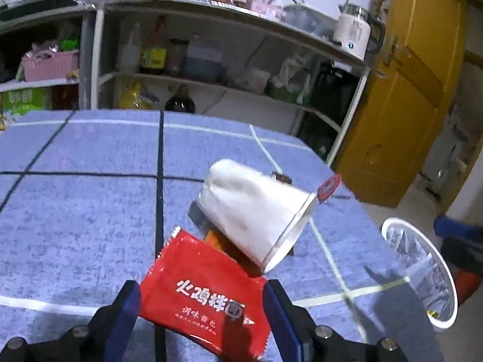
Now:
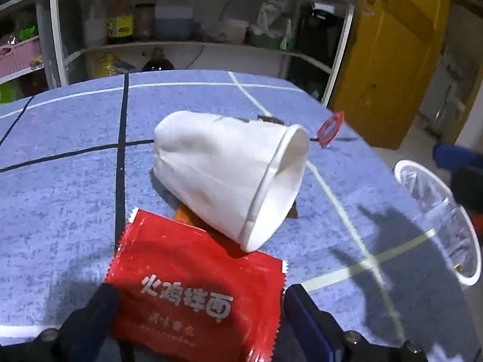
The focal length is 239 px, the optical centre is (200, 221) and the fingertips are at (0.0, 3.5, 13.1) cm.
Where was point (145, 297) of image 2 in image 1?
[179, 295]
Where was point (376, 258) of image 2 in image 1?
[352, 292]
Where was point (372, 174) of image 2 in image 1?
[360, 228]
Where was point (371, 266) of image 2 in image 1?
[347, 297]
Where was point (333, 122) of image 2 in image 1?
[332, 182]
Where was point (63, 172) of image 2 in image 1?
[109, 189]
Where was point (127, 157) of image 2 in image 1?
[164, 188]
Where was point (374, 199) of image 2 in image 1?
[357, 247]
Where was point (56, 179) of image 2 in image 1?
[104, 194]
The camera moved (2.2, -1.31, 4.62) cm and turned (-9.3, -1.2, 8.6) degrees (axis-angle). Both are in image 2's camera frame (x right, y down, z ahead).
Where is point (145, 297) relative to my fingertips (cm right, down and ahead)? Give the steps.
Match in image 1: (179, 295)
Lens distortion: small
With the camera's turn undone = (179, 295) rotated by (9.3, 1.2, -8.6) degrees = (193, 256)
Shift in x = 193 − 145 = 48 px
Pixels from centre = 193 − 200 = -7 px
Depth = (focal length × move right − pixels from centre × move ahead) / shift = (239 × 2.2 − (-7) × 4.62) / 48 = (525.8 − (-32.34)) / 48 = 558.14 / 48 = 11.6 cm
Right of the camera ≈ -2.9 cm
Down from the camera ≈ 3.9 cm
From the fingertips = (right, down, depth) − fingertips = (-2.9, 3.9, 11.6) − (0.0, 3.5, 13.1) = (-2.9, 0.4, -1.5) cm
Between the fingers? maybe
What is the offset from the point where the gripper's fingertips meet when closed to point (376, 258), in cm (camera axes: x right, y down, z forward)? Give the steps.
Match in image 1: (352, 292)
Lens distortion: too large to triangulate
Estimated depth ≈ 14.3 cm
Right of the camera ≈ 13.2 cm
Down from the camera ≈ 2.8 cm
From the fingertips = (right, down, depth) − fingertips = (13.2, 2.8, 14.3) − (0.0, 3.5, 13.1) = (13.2, -0.7, 1.2) cm
Between the fingers? no
